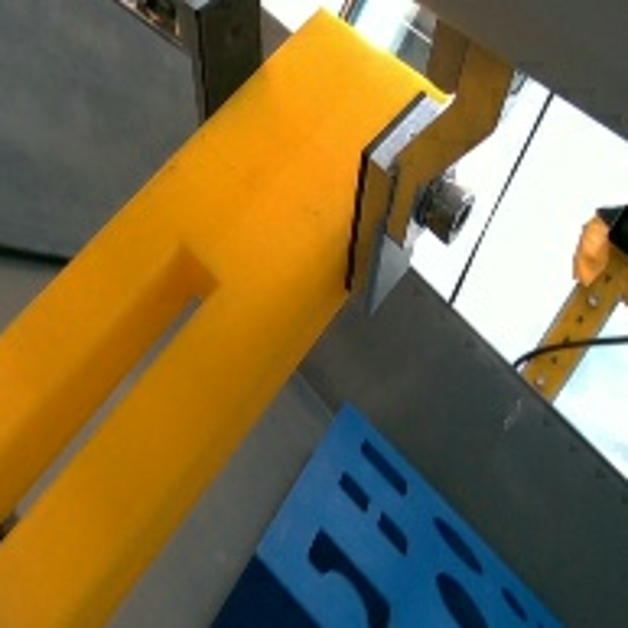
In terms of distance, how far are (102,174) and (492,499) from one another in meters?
0.435

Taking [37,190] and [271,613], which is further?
[37,190]

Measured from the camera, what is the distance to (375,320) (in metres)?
0.567

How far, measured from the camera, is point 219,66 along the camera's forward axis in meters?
0.136

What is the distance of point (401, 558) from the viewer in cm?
33.5

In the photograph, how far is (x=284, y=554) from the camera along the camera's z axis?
25.8 cm

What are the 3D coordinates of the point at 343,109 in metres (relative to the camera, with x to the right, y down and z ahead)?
(0.007, -0.040, 0.132)

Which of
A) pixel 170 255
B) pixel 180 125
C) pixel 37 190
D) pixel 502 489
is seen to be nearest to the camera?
pixel 170 255

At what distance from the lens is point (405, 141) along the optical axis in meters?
0.101

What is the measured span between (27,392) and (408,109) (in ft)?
0.305

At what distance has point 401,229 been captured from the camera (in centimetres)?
10.9

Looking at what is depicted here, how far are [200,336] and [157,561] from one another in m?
0.199

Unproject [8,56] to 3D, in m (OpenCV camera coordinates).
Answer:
(-0.238, -0.150, 0.370)

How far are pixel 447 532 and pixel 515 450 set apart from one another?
12.6cm

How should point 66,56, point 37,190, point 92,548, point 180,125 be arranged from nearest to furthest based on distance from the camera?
1. point 92,548
2. point 37,190
3. point 66,56
4. point 180,125

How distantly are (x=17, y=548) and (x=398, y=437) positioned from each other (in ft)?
1.559

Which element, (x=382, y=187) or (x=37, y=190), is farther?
(x=37, y=190)

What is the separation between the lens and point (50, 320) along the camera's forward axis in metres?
0.110

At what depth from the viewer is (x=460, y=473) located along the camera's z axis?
520 millimetres

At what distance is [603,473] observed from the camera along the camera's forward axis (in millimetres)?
486

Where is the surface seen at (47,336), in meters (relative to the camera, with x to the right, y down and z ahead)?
(-0.059, 0.004, 0.108)

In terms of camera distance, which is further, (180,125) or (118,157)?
(180,125)

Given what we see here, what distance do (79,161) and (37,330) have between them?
0.358 metres
